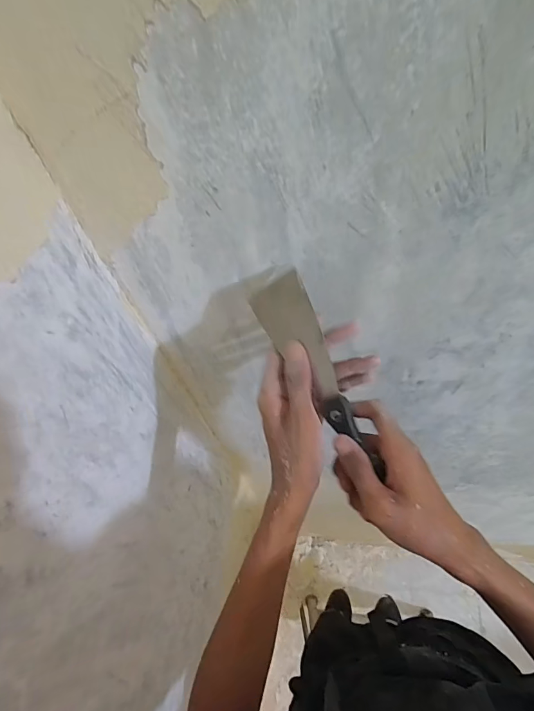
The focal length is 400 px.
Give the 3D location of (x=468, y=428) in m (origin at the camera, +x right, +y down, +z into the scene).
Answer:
(0.300, 0.111, 0.556)

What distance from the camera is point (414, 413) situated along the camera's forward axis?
1.756ft

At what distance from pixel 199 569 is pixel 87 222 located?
0.584 metres

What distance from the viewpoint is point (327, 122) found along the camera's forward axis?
239 millimetres

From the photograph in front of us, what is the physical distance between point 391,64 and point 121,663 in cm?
57.0

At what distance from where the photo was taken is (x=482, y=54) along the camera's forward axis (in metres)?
0.198

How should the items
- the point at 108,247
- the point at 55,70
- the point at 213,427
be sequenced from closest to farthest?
the point at 55,70 → the point at 108,247 → the point at 213,427

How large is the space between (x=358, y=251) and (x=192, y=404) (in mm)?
367

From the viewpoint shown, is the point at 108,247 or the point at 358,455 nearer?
the point at 358,455

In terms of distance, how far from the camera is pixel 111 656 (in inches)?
15.52

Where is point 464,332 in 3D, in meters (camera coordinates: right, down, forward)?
(0.190, -0.020, 0.367)

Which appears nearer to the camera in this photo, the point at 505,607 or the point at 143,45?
the point at 143,45

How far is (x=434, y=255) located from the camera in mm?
299

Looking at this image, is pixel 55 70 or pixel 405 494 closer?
pixel 55 70

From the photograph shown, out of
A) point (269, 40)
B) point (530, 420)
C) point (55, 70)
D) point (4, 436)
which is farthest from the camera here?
point (530, 420)

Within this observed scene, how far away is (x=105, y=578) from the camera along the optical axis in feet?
1.248

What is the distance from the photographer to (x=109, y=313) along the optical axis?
380mm

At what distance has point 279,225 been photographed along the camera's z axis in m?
0.305

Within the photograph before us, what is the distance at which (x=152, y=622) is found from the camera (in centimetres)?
49.4

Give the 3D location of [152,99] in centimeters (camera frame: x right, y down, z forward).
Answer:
(-6.2, -14.1, 24.7)

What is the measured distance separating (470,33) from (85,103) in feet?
0.676

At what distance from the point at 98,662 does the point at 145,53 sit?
1.603 ft

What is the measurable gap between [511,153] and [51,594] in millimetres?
442
